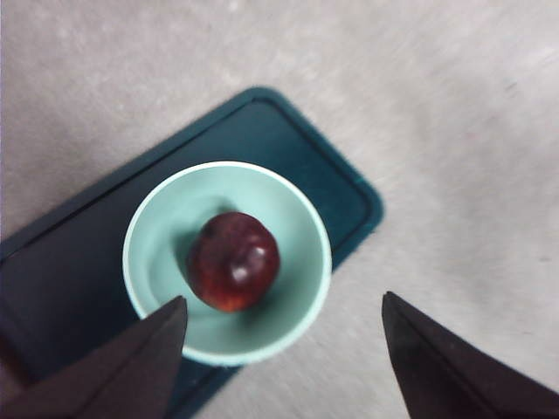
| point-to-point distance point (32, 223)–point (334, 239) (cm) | 21.5 |
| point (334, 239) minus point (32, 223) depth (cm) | 5.2 |
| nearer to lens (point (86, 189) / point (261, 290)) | point (261, 290) |
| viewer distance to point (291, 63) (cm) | 37.9 |
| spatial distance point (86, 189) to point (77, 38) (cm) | 14.4 |
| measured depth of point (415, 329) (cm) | 9.6 |
